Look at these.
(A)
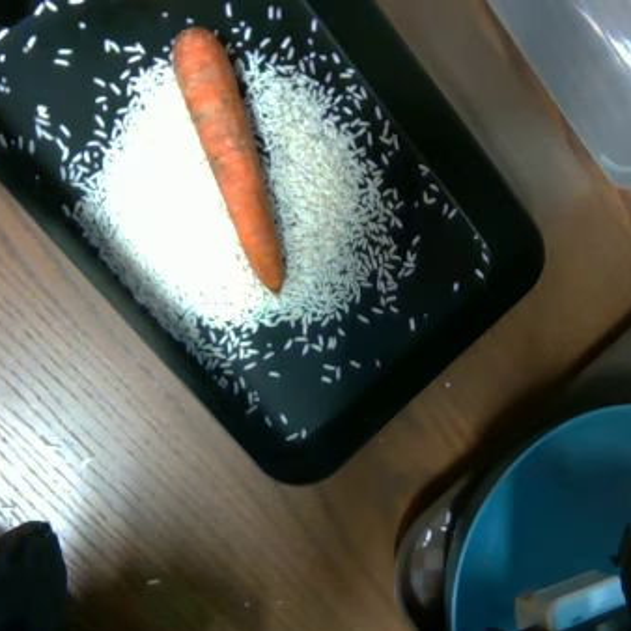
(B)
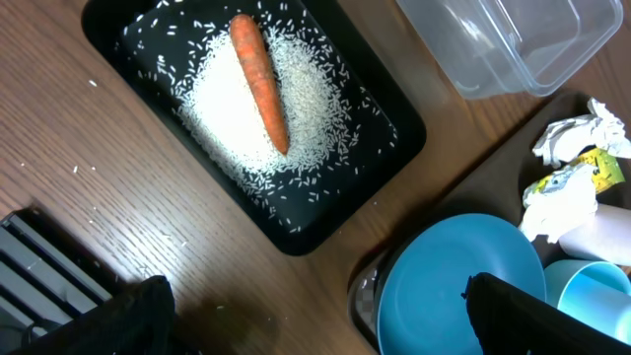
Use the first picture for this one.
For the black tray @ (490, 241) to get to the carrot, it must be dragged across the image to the left.
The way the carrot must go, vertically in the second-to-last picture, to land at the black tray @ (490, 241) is down.
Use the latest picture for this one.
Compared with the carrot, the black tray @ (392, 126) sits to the right in the photo.
